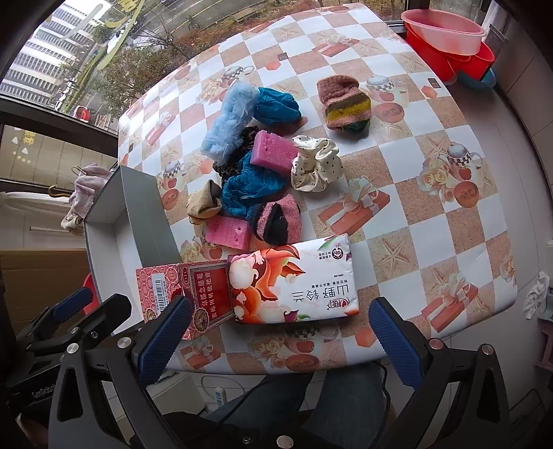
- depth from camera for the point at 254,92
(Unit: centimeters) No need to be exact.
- 26 cm
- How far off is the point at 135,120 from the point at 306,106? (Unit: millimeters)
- 489 mm
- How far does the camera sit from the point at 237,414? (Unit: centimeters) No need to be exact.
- 30 cm
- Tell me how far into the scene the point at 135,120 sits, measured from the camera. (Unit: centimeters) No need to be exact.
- 44 cm
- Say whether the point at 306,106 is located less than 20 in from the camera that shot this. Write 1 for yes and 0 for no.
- 1
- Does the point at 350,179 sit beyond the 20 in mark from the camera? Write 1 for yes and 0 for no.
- 0
